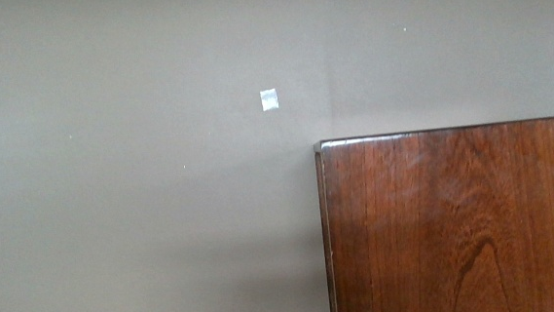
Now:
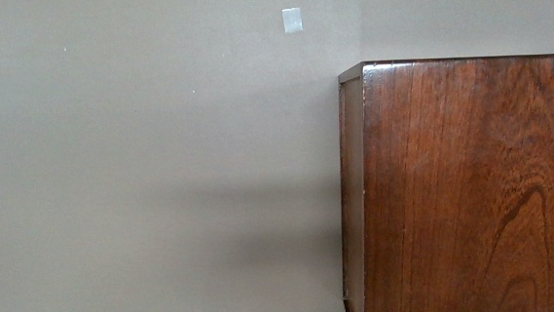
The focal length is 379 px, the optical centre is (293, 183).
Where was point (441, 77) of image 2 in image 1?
[389, 149]
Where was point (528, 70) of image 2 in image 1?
[463, 139]
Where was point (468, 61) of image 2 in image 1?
[411, 135]
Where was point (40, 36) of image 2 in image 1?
[49, 126]
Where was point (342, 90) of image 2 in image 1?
[317, 157]
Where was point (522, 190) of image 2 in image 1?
[474, 243]
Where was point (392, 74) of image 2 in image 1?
[347, 149]
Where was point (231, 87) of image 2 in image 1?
[218, 160]
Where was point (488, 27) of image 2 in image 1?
[443, 95]
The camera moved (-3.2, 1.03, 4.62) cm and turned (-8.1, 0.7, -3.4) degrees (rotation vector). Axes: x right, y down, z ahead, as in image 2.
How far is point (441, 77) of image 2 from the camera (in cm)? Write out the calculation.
Match in image 1: (389, 149)
Lens distortion: small
Corrected for the turn = (389, 149) rotated by (8.1, -0.7, 3.4) degrees = (390, 100)
Disparity in x = 390 - 441 = -51 px
Pixels from centre = 390 - 293 = 97 px
Depth = (focal length * move right - pixels from centre * move ahead) / disparity = (379 * (-3.2) - 97 * 4.62) / (-51) = (-1212.8 - 448.14) / (-51) = -1660.94 / (-51) = 32.6 cm
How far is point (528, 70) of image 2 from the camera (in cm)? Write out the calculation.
Match in image 1: (463, 139)
Lens distortion: small
Corrected for the turn = (463, 139) rotated by (8.1, -0.7, 3.4) degrees = (466, 94)
Disparity in x = 466 - 528 = -62 px
Pixels from centre = 466 - 293 = 173 px
Depth = (focal length * move right - pixels from centre * move ahead) / disparity = (379 * (-3.2) - 173 * 4.62) / (-62) = (-1212.8 - 799.26) / (-62) = -2012.06 / (-62) = 32.5 cm
